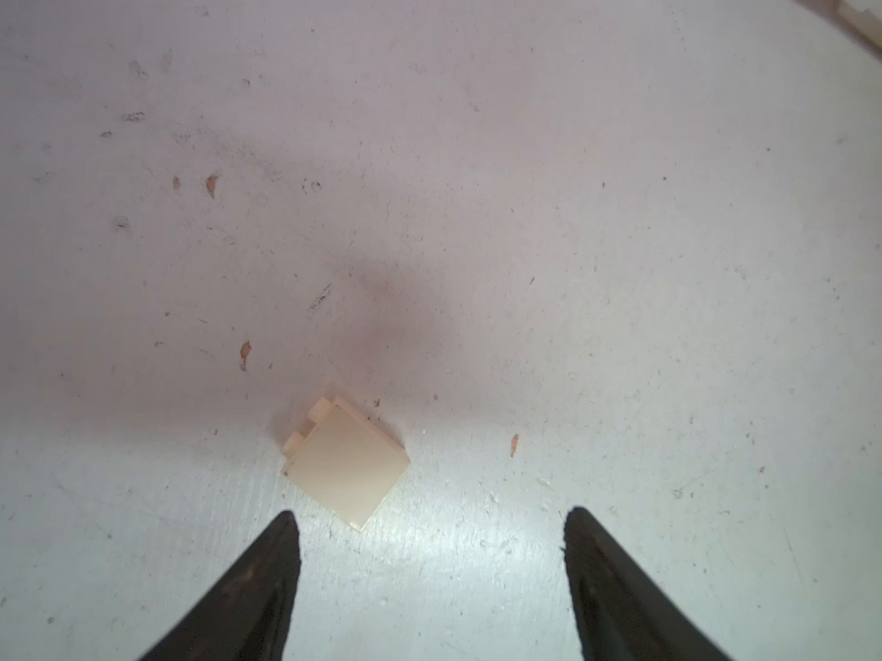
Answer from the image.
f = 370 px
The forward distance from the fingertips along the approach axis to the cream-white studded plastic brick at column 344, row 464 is 4.4 cm.
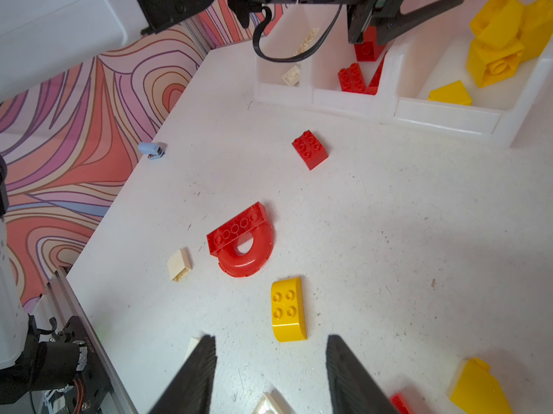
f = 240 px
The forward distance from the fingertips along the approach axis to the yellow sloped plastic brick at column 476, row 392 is 3.3 cm.
